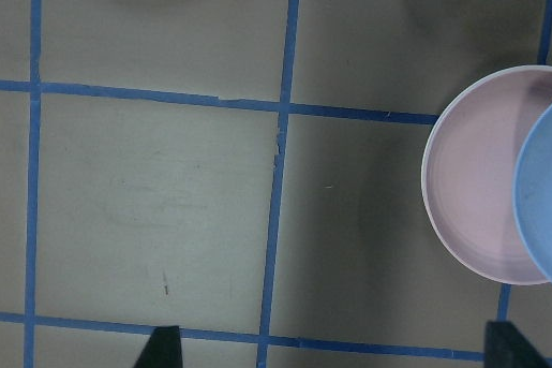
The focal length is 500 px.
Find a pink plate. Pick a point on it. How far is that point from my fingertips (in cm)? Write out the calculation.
Where the fingertips would meet: pixel (329, 334), depth ≈ 16.0 cm
Pink plate: pixel (477, 137), depth ≈ 48.3 cm
Forward = object depth − fingertip depth = 48.3 − 16.0 = 32.3 cm
Right of the fingertips ≈ 16.8 cm
Down from the fingertips ≈ -7.6 cm
Total distance = √(forward² + right² + down²) = √(32.3² + 16.8² + (-7.6)²) = 37.2 cm
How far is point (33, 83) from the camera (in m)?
0.484
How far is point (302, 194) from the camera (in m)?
0.497
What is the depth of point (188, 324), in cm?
51.4
